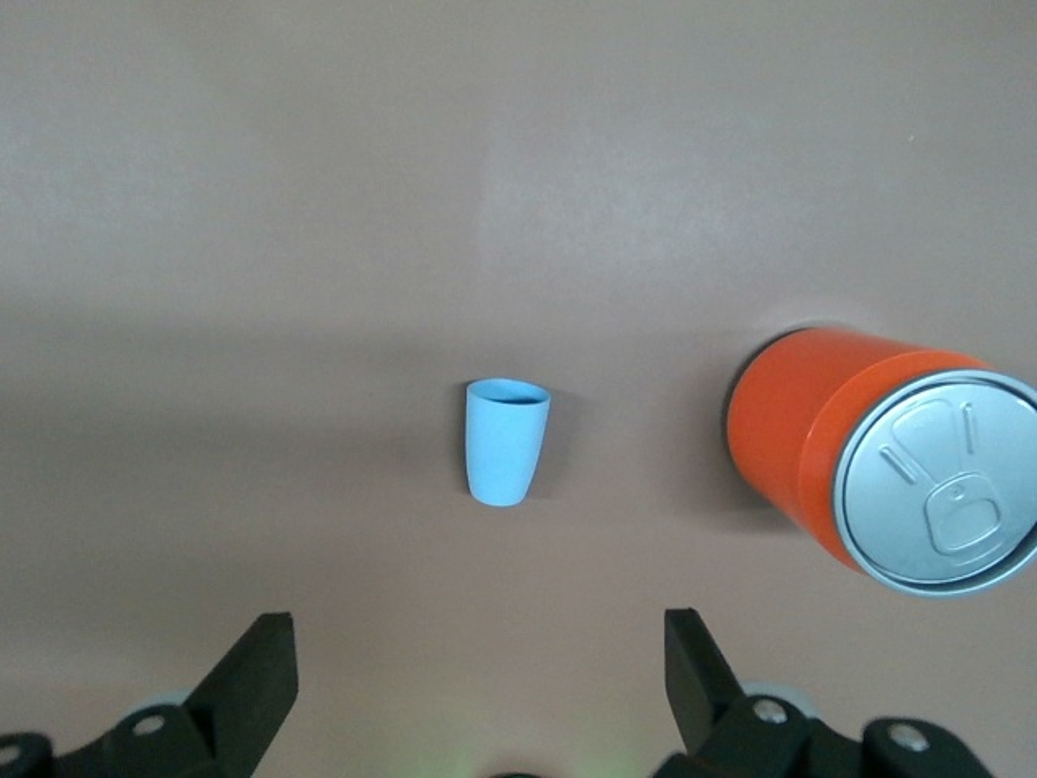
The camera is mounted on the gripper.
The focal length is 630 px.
If someone looked at this image through the back of the sheet, on which side of the orange cylinder at pixel (801, 397) would they see the cup, right or left?
Answer:
Right.
If the cup were shoved straight toward the orange cylinder at pixel (801, 397), which way would it slide in the camera's view, left or right?
Answer:
Right.
